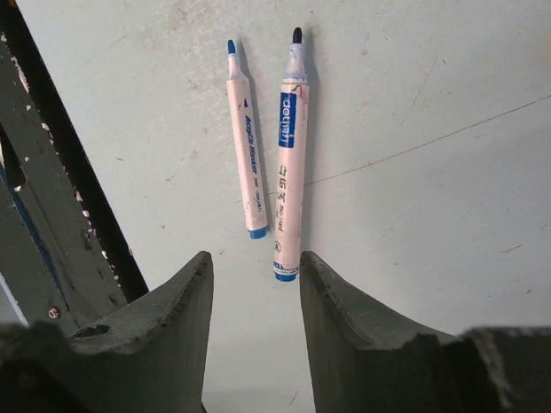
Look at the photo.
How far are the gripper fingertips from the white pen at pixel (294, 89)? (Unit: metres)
0.093
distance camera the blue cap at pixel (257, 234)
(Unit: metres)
0.228
